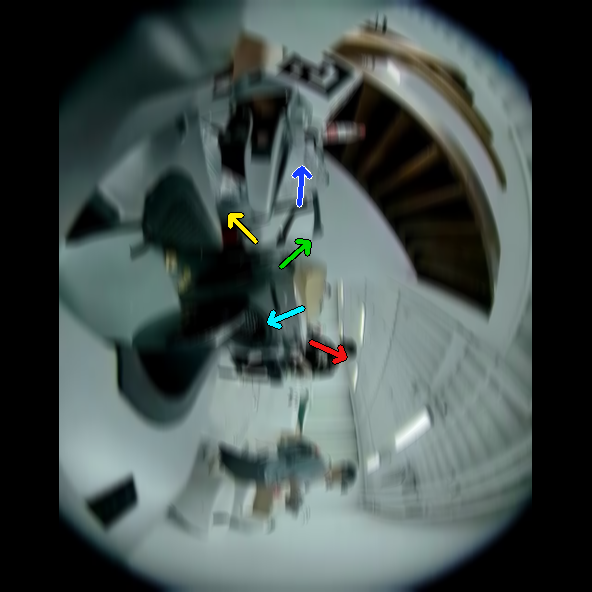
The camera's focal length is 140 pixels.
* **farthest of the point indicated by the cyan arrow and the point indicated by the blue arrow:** The point indicated by the cyan arrow.
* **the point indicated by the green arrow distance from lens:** 177.3 cm.
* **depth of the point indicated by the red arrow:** 156.6 cm.
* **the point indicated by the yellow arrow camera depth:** 75.0 cm.
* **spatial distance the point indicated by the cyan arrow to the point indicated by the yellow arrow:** 69.8 cm.
